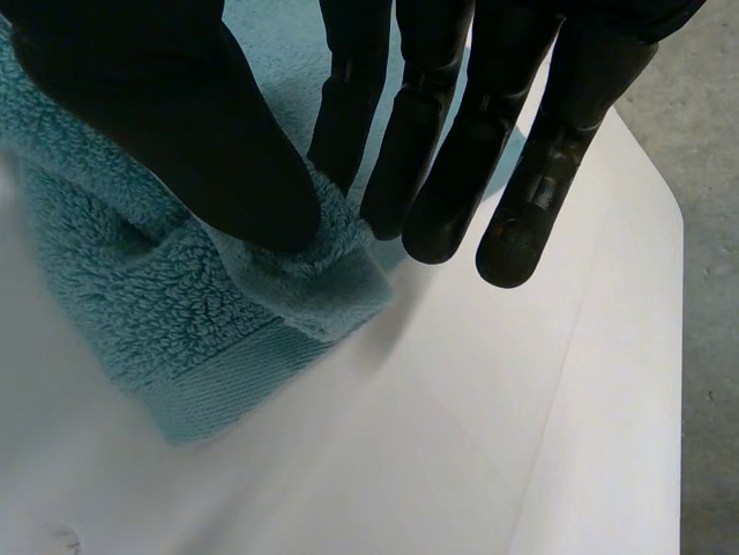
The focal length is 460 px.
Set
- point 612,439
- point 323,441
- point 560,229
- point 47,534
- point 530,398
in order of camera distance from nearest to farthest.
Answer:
point 47,534 < point 323,441 < point 530,398 < point 612,439 < point 560,229

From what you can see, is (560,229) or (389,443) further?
(560,229)

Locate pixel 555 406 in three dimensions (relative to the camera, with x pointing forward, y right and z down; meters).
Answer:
(0.228, 0.096, 0.067)

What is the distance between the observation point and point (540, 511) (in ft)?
0.64

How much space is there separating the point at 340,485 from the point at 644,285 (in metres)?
0.34

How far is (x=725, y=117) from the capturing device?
1.696 feet

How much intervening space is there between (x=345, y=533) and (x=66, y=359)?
90 millimetres

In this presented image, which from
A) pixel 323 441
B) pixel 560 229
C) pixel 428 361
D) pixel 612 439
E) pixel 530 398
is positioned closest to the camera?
pixel 323 441

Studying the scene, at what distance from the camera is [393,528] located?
144 mm

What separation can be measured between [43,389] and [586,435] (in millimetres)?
240

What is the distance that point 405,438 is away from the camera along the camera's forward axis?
0.526 feet

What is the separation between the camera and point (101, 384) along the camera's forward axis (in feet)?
0.36

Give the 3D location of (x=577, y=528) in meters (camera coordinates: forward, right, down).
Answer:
(0.207, 0.098, 0.117)

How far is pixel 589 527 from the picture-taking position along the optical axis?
21.3cm

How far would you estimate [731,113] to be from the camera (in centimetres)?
51.3

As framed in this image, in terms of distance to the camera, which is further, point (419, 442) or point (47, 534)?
point (419, 442)

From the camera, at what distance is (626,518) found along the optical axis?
0.776ft

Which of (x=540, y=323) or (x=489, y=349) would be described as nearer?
(x=489, y=349)

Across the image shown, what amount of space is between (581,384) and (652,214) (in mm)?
308

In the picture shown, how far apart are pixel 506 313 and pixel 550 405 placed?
50 mm

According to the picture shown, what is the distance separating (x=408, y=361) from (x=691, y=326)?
67.2cm

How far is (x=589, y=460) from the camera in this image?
231 millimetres

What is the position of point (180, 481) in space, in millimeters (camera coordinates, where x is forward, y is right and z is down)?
(112, -46, 52)
